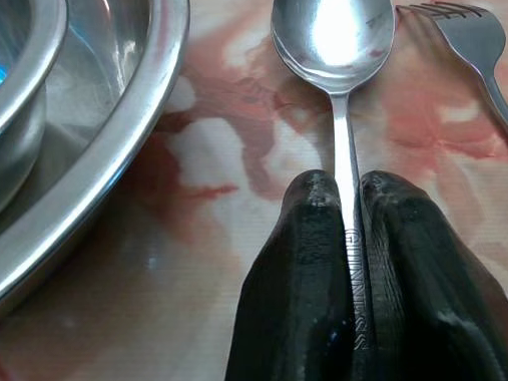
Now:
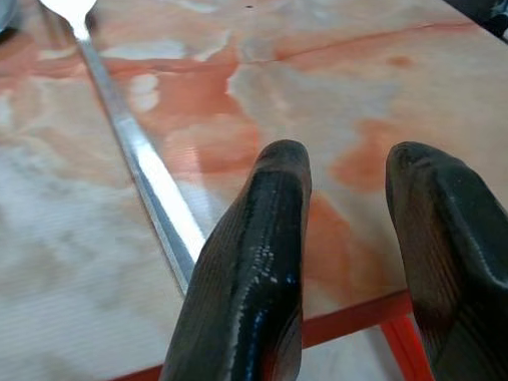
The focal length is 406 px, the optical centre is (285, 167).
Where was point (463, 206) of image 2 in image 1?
on the gripper
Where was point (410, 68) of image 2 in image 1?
out of view
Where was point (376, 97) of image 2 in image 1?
out of view
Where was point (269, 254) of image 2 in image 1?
on the gripper
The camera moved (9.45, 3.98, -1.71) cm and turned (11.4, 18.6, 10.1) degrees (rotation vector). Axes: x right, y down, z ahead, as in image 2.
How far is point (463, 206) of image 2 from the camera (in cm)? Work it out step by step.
In image 1: it moves with the camera, so can't triangulate
Estimated depth ≈ 6.5 cm
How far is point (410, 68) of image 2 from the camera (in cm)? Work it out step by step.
In image 1: out of view, so can't triangulate
Estimated depth ≈ 21.4 cm
